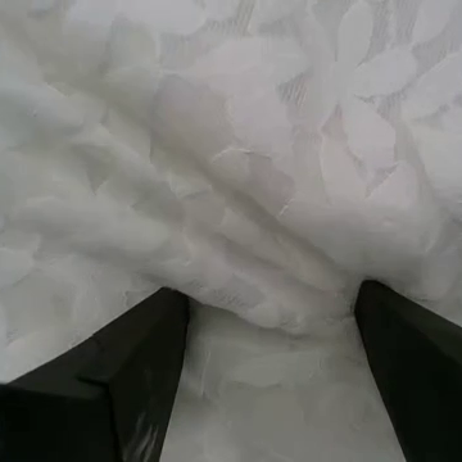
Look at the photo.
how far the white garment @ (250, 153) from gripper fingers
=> 1.6 inches
